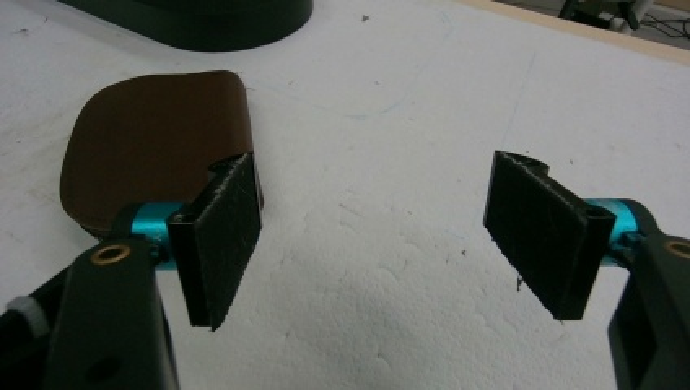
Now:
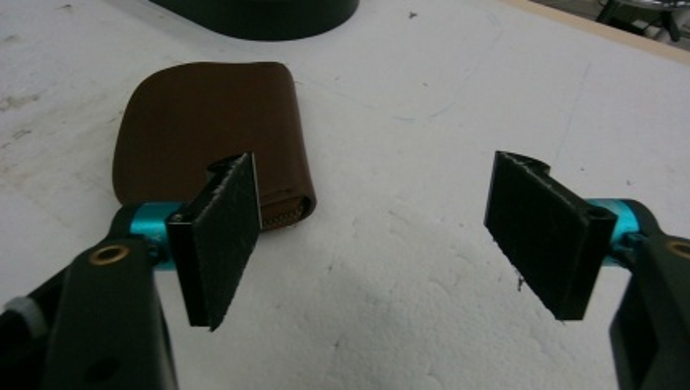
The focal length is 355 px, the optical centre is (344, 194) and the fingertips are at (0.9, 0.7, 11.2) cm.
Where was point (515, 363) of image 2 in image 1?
[460, 338]
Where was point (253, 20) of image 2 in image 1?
[206, 32]
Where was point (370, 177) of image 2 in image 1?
[321, 174]
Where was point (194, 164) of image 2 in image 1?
[144, 173]
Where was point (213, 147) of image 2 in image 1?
[164, 154]
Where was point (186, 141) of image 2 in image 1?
[134, 150]
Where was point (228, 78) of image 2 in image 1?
[178, 88]
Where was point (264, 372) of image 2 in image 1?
[216, 366]
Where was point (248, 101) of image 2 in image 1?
[197, 109]
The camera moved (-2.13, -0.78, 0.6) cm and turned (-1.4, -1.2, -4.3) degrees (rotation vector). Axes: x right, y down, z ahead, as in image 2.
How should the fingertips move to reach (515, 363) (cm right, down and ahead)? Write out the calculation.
Match in image 1: (460, 338)
Lens distortion: small
Without the rotation = (460, 338) rotated by (1.4, 1.2, 4.3) degrees = (456, 337)
Disparity in x = 456 - 515 = -59 px
Pixels from centre = 456 - 344 = 112 px
Depth = (focal length * move right - pixels from centre * move ahead) / disparity = (355 * (-2.13) - 112 * 0.6) / (-59) = (-756.15 - 67.2) / (-59) = -823.35 / (-59) = 14.0 cm
Right of the camera = (x - centre x) * depth / focal length = (515 - 344) * 14.0 / 355 = 6.7 cm
Down from the camera = (y - centre y) * depth / focal length = (363 - 194) * 14.0 / 355 = 6.7 cm
Offset = (right, down, depth) - fingertips = (6.7, 6.7, 14.0) - (0.9, 0.7, 11.2) = (5.8, 6.0, 2.8) cm
Would closing now pinch that exact spot? no
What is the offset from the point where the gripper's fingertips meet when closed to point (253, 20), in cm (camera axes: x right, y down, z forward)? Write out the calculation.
Match in image 1: (206, 32)
Lens distortion: small
Without the rotation = (206, 32) rotated by (1.4, 1.2, 4.3) degrees = (226, 13)
Disparity in x = 226 - 253 = -27 px
Pixels from centre = 226 - 344 = -118 px
Depth = (focal length * move right - pixels from centre * move ahead) / disparity = (355 * (-2.13) - (-118) * 0.6) / (-27) = (-756.15 - (-70.8)) / (-27) = -685.35 / (-27) = 25.4 cm
Right of the camera: about -6.6 cm
Down from the camera: about -12.6 cm
Offset = (right, down, depth) - fingertips = (-6.6, -12.6, 25.4) - (0.9, 0.7, 11.2) = (-7.5, -13.3, 14.2) cm
Would closing now pinch that exact spot? no
